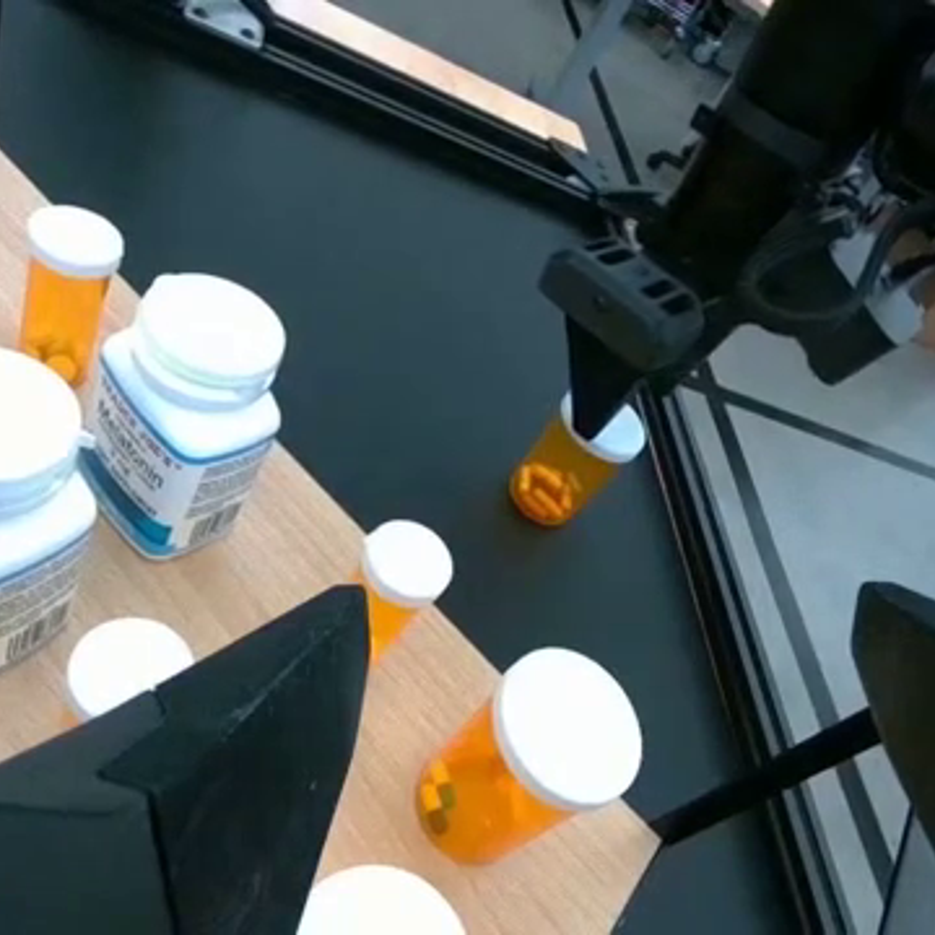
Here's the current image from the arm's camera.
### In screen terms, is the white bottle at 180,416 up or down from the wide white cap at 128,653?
Up.

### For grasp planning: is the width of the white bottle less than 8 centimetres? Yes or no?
Yes.

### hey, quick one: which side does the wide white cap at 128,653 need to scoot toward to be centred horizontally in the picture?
Right.

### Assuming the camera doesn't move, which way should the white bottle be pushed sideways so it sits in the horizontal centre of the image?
Right.

